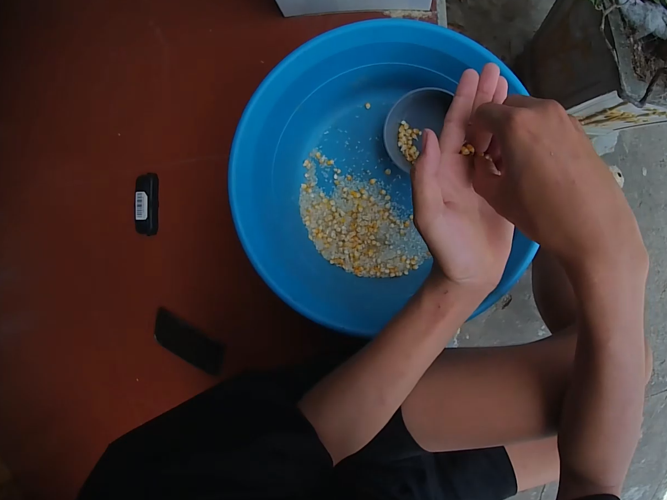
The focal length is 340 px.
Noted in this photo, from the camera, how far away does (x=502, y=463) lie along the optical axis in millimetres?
391

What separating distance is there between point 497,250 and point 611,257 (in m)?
0.106

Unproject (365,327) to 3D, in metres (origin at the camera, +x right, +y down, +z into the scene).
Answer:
(0.034, 0.086, 0.371)

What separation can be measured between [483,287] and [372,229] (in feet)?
0.853

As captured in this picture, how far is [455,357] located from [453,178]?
0.178 meters

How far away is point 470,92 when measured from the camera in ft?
0.774

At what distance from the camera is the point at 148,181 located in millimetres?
549

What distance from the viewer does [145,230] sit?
0.559 m

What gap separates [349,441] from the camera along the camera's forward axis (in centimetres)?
31.1

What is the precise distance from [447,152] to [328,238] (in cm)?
27.5

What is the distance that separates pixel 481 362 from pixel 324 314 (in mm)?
180

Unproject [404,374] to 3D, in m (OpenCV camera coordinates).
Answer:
(0.060, 0.113, 0.286)

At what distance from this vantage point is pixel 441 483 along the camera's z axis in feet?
1.308

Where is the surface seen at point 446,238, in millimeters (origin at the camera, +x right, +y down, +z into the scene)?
(79, -8, 228)

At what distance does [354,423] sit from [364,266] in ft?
0.802

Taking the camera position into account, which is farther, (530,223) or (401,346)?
(401,346)

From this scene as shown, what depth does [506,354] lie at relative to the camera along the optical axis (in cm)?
29.2

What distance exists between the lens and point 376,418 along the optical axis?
303 millimetres

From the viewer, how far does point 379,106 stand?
1.579ft
